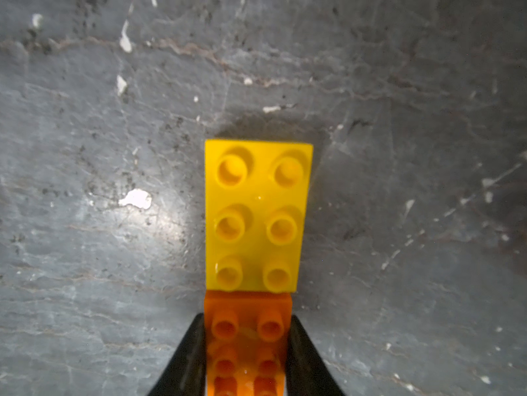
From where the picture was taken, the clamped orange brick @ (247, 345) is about 8 cm away.
